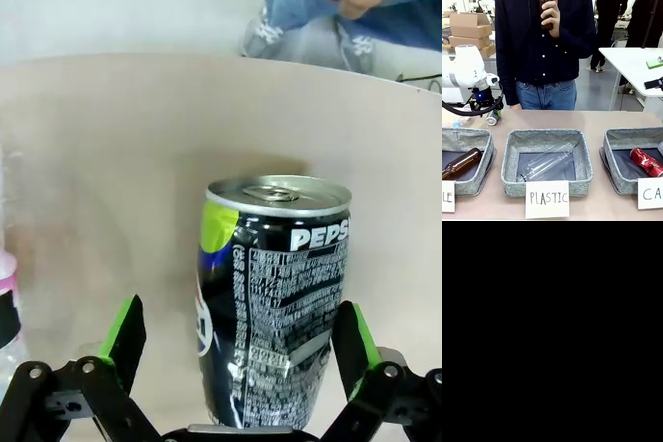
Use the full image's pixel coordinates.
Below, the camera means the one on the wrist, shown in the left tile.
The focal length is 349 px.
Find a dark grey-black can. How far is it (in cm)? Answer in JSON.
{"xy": [275, 297], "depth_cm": 10.9}
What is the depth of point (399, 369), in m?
0.092
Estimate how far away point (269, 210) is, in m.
0.103
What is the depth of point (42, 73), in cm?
12.6
